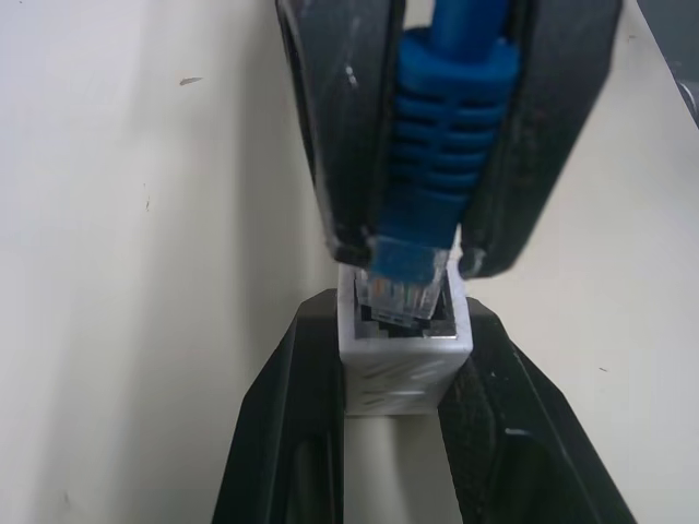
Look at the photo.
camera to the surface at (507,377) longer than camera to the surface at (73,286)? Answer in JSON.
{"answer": false}
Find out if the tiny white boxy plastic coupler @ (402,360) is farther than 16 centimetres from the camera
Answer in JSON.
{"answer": false}
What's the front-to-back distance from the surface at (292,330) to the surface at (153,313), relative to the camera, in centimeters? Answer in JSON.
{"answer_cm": 3.1}
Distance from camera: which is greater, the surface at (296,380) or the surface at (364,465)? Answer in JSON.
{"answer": "surface at (364,465)"}
